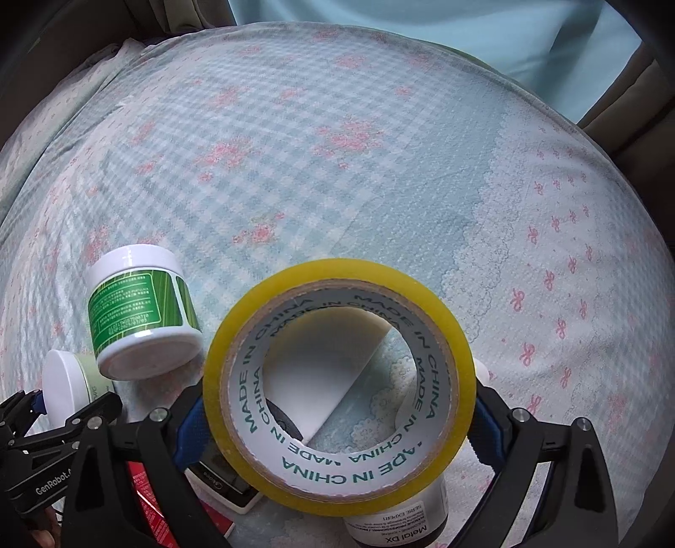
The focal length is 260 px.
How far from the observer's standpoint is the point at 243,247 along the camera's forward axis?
161mm

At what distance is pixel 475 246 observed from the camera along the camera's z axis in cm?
15.9

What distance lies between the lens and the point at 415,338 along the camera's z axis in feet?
0.33

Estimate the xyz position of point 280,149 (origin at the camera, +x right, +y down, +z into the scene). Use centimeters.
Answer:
(-4.6, -11.2, 18.4)

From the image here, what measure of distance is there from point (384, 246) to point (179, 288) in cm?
12.4

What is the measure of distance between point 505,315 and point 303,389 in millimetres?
134

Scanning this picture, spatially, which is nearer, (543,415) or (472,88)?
(543,415)

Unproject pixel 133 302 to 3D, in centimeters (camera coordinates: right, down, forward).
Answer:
(-9.5, 0.6, 9.3)

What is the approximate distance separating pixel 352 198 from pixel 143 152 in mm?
244

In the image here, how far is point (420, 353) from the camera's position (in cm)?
10.3

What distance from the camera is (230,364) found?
0.08 meters

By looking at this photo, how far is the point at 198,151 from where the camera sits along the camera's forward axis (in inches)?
7.40

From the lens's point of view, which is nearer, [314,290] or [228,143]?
[314,290]

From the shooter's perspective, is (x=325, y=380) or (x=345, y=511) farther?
(x=325, y=380)

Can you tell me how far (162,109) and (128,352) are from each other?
326 mm

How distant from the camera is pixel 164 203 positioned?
0.17 metres

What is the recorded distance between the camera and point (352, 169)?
6.94 inches

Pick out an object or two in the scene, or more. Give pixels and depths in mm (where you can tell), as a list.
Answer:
- yellow tape roll (337,274): 85 mm
- green-labelled jar (139,312): 93 mm
- small dark-labelled bottle (396,526)
